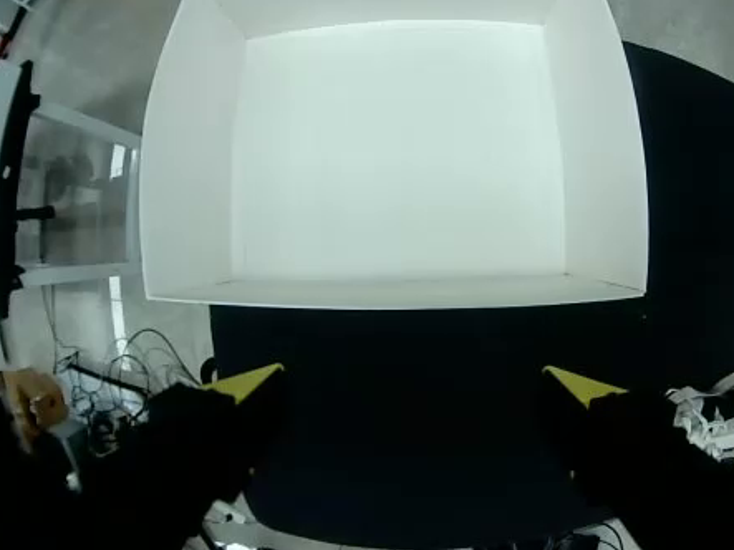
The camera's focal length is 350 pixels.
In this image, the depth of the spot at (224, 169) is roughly 35.1 cm.
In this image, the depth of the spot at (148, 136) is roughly 22.9 cm.
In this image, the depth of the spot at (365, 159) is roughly 34.3 cm.
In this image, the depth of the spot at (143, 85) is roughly 120.3 cm.
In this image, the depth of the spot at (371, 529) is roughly 39.0 cm.
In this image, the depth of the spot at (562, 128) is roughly 30.3 cm.
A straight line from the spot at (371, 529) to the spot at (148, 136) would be 51.8 cm long.
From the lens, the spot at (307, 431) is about 38.4 cm away.
